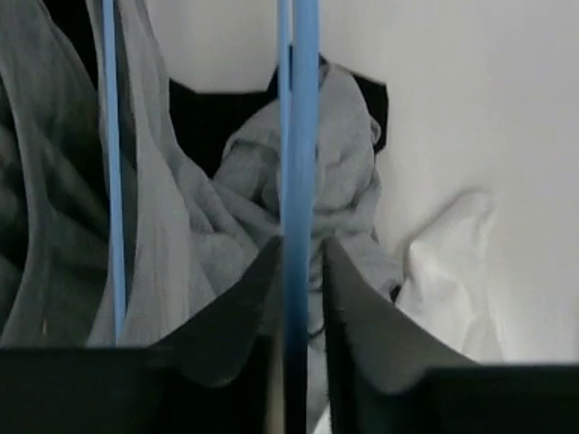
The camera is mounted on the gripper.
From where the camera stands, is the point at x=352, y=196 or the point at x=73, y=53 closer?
The point at x=73, y=53.
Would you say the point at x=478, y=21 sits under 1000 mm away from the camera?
Yes.
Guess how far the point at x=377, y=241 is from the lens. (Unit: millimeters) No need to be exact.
482 mm.
